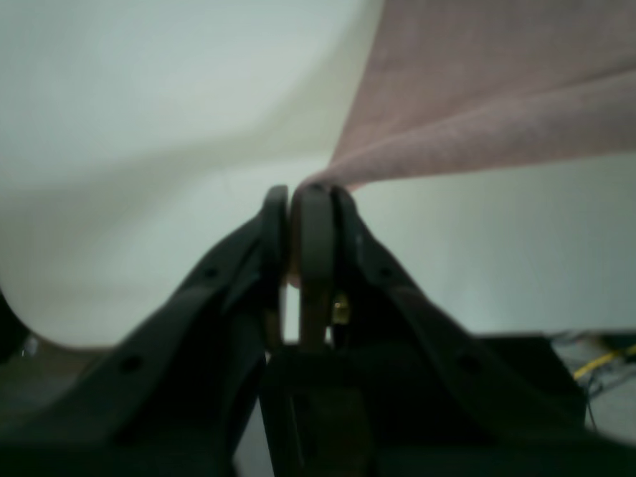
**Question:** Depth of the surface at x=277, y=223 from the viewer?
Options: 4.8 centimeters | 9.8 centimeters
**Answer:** 9.8 centimeters

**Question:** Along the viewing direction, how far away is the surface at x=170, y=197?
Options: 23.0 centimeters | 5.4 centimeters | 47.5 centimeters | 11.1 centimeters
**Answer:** 23.0 centimeters

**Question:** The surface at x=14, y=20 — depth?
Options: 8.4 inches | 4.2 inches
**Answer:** 8.4 inches

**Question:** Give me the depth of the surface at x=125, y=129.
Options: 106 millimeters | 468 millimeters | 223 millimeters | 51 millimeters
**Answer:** 223 millimeters

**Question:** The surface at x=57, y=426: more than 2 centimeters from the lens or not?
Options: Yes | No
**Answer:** Yes

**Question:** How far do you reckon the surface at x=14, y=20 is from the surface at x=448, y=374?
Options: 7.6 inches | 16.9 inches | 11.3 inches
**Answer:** 11.3 inches

